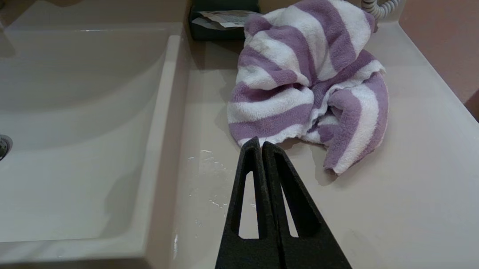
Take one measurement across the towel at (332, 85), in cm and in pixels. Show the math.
Physical size ≈ 16.5 cm
Edges: (238, 65), (387, 97)
Size in pixels = √((387 − 238)² + (97 − 65)²) = 152 px
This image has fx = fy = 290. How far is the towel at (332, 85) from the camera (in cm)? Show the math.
Distance = focal length × physical size ÷ size in pixels = 290 × 16.5 ÷ 152 = 31.5 cm
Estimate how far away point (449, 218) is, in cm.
26.0
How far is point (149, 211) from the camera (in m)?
0.216
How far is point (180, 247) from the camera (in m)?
0.253
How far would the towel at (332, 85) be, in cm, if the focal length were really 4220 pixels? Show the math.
Distance = focal length × physical size ÷ size in pixels = 4220 × 16.5 ÷ 152 = 458.1 cm
